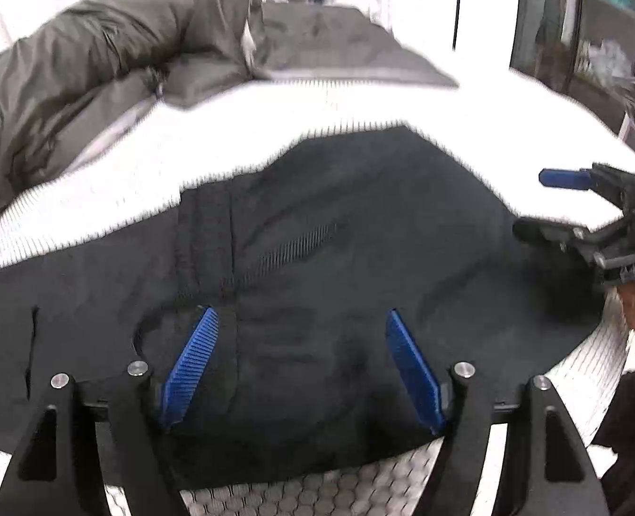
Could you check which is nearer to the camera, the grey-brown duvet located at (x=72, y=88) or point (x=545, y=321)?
Pretty sure it's point (x=545, y=321).

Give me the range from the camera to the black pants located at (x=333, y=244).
Roughly 20.8 cm.

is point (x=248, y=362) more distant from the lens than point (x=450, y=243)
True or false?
false

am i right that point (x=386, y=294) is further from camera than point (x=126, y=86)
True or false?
false

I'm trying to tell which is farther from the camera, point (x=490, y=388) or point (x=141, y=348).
Farther: point (x=141, y=348)

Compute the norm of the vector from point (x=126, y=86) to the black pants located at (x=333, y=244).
I get 63.0 cm.

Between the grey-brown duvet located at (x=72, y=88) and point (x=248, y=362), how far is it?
Roughly 64.4 cm.

